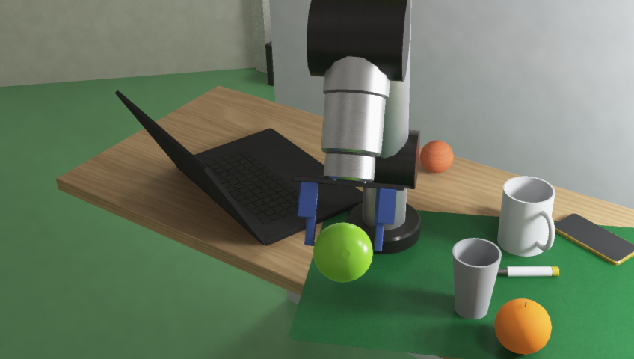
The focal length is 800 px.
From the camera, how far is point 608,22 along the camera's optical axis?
63.11 inches

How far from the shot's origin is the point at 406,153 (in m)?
1.313

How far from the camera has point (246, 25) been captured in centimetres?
407.9

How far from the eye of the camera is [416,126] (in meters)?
2.002

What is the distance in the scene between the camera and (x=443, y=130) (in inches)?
77.12

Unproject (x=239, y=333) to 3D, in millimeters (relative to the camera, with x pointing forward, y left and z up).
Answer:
(2509, 244, -484)

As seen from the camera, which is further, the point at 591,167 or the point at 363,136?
the point at 591,167

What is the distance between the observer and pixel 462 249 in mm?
1247

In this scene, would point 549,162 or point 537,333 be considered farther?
point 549,162

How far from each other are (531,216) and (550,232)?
41mm

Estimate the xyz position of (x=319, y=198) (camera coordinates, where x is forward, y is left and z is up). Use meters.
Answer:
(1.534, -0.005, -0.037)

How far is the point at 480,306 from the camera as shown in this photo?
1238mm

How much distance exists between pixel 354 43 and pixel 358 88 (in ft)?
0.166

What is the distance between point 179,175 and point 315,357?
0.984 metres

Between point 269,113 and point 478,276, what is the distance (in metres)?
0.813

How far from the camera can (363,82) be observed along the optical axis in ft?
2.960

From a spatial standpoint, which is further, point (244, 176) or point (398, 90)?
point (244, 176)

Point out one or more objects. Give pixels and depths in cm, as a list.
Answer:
- ball [436, 156]: 158.0 cm
- cup [474, 278]: 120.0 cm
